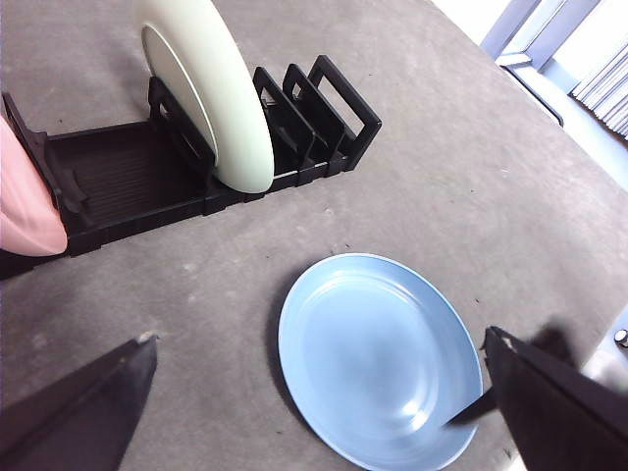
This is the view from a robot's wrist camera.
the pale green plate at (211, 98) height off gripper centerline, wrist view	up by 51 mm
TCP to the pale green plate at (211, 98) along tool axis	224 mm
fingertips to the pink plate at (25, 196) along approach axis	229 mm
fingers to the rack at (119, 187) forward along the gripper's axis	295 mm
fingertip-to-rack at (119, 187) lateral offset	left by 187 mm
the pink plate at (25, 196) offset from gripper (L/R)	left by 230 mm
